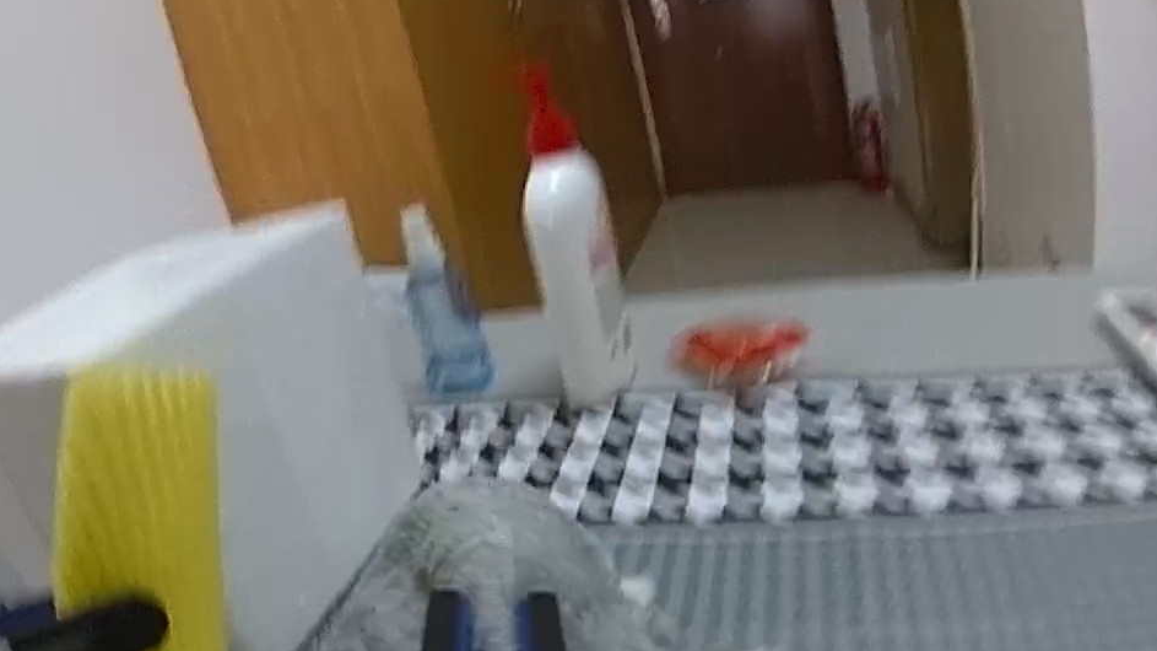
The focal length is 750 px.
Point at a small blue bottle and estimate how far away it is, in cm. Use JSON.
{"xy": [438, 308], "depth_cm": 49.4}
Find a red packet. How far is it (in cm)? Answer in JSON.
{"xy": [740, 345], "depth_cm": 42.8}
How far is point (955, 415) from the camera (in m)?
0.35
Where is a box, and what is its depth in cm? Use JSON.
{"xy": [304, 423], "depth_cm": 32.7}
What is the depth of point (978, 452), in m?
0.31
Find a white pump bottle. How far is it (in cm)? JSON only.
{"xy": [574, 269], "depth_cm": 41.4}
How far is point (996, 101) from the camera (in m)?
1.41
